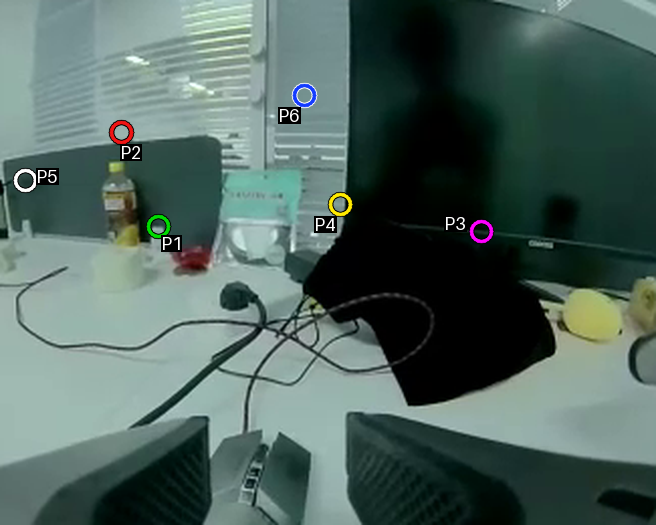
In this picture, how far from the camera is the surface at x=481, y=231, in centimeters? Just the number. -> 44.0
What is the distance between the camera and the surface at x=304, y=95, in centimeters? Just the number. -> 55.9
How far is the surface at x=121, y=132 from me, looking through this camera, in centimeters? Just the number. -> 61.8
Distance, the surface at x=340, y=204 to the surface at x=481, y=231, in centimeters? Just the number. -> 27.3
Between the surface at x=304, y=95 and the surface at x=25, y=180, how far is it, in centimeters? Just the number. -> 83.5
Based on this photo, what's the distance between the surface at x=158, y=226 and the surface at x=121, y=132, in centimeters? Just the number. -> 27.7
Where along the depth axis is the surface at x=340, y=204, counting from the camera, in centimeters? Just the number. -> 61.0
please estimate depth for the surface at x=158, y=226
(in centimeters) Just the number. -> 61.5
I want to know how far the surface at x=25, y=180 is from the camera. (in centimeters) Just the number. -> 61.7
